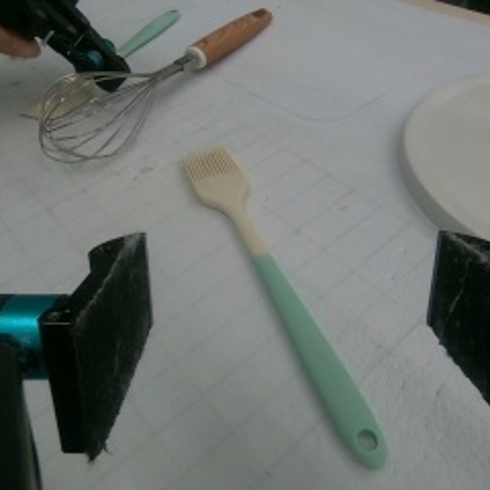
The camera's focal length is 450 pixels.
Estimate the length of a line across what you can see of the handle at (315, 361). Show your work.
Physical size ≈ 1.4 cm
Edge pixels: (304, 368), (333, 353)
Apparent size = √((333 − 304)² + (368 − 353)²) = 33 px
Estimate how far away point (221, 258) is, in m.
0.233
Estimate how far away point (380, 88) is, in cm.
33.9
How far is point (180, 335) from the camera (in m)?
0.203
